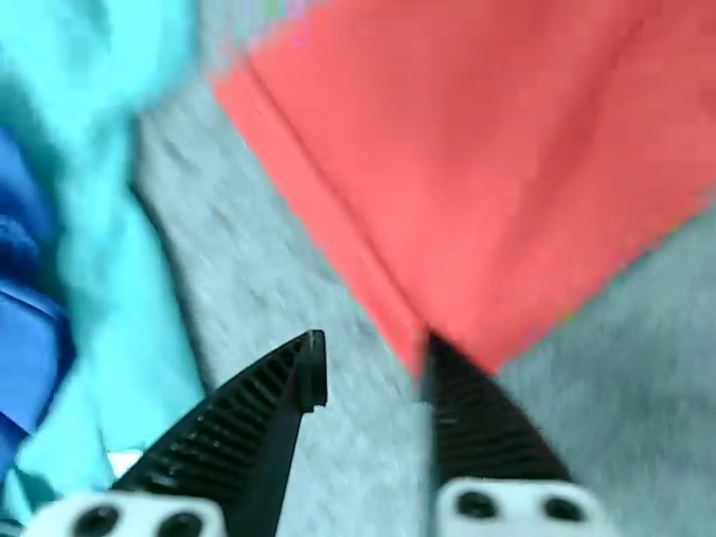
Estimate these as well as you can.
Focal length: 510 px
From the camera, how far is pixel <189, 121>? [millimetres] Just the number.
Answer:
213
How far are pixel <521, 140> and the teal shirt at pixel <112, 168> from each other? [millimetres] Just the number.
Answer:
163
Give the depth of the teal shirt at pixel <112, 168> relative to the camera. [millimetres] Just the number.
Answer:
210
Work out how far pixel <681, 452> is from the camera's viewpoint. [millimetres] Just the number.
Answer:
211
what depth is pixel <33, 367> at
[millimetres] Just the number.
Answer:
202
